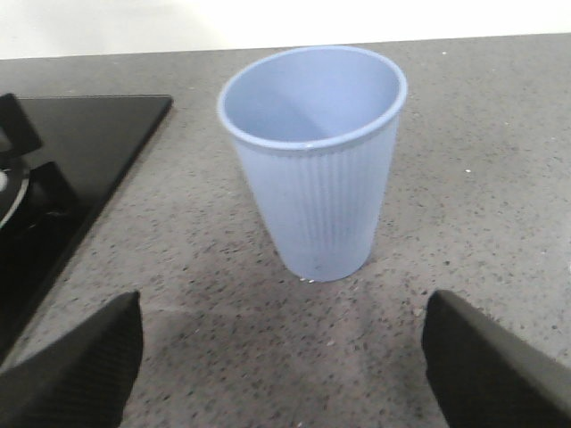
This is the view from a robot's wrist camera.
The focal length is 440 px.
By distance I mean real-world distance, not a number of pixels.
The distance separating the point at (52, 307) and the point at (550, 106) is roughly 37.1 centimeters.
Checking the point at (27, 400) against the point at (52, 307), the farther from the camera turns out to be the point at (52, 307).
For the point at (253, 384) versus the point at (550, 106), closer to the camera is the point at (253, 384).
Along the camera's viewing axis, the point at (393, 347) is 21.5 centimeters out.
Going straight from the point at (12, 327) to the point at (44, 196) covers 11.4 centimeters.
